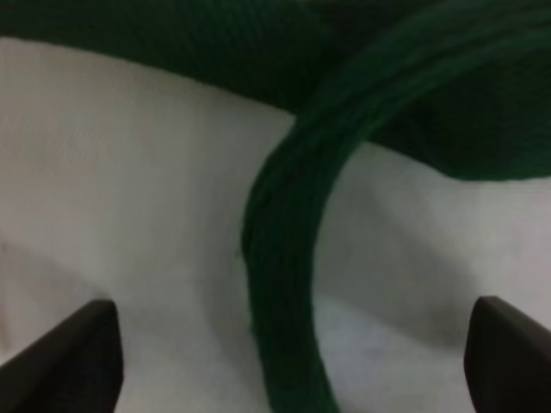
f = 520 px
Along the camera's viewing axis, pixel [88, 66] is twelve centimetres out.
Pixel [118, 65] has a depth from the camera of twelve centimetres.
